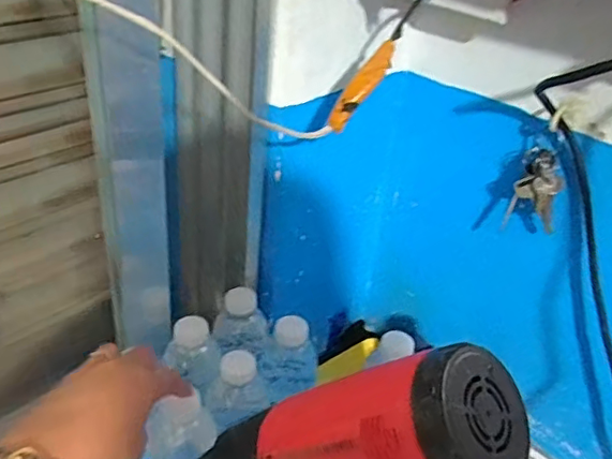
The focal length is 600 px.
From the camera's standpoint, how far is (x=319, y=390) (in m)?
0.341

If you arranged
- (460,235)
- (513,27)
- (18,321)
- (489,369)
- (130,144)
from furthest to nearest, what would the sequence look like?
(18,321)
(460,235)
(513,27)
(130,144)
(489,369)

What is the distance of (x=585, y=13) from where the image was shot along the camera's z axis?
0.535 meters

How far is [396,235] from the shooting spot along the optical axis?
30.14 inches

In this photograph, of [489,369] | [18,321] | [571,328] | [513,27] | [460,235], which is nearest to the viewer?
[489,369]

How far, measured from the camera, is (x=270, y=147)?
0.576 meters

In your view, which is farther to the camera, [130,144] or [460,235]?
[460,235]

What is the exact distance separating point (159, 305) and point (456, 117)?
1.195 ft

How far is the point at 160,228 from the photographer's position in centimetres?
52.8

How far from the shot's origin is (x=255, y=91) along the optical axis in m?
0.541

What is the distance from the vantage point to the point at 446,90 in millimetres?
637

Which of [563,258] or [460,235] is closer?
[563,258]

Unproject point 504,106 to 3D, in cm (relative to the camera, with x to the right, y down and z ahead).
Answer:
(19.7, -12.2, 59.8)

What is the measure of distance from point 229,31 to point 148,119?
0.418 ft

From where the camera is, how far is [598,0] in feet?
1.715

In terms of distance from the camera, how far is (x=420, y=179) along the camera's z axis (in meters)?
0.708

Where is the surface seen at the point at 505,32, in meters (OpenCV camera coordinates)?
(0.189, -0.187, 0.570)

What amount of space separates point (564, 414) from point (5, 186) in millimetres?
702

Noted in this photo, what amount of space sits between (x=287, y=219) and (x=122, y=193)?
0.193 meters

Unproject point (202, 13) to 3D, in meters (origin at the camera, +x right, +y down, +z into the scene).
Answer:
(-0.093, -0.194, 0.540)

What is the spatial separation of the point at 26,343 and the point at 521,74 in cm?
68.7

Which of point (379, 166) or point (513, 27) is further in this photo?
point (379, 166)

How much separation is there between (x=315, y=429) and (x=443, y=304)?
0.473m
